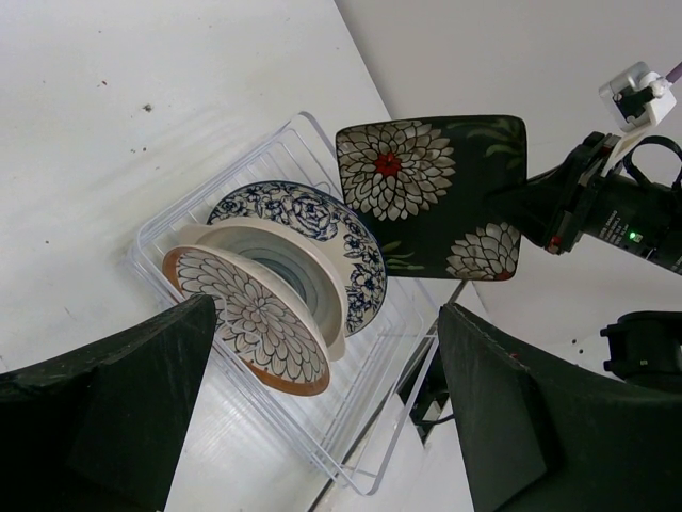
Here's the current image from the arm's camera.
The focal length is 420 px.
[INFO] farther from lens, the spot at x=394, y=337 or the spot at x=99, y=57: The spot at x=394, y=337
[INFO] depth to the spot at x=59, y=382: 72 millimeters
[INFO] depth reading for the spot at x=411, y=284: 839 millimeters
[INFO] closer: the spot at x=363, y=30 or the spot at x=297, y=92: The spot at x=297, y=92
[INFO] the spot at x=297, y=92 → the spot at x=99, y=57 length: 317 millimeters
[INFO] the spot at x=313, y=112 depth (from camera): 736 millimeters
